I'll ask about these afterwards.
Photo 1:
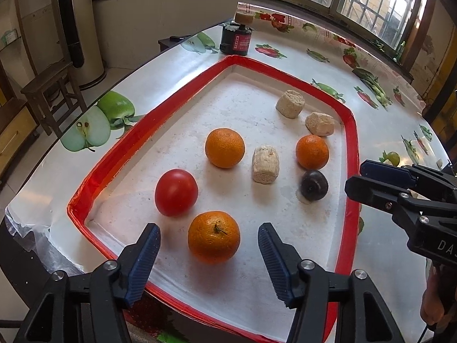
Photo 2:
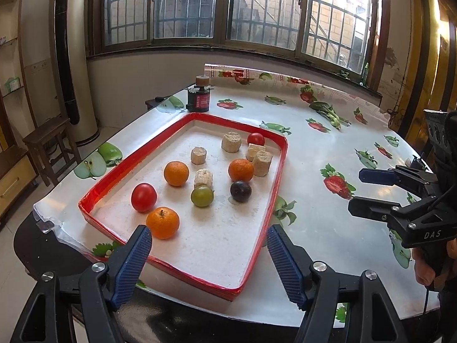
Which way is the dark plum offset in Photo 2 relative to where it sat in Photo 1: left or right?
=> left
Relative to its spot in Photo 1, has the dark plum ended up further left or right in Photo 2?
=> left
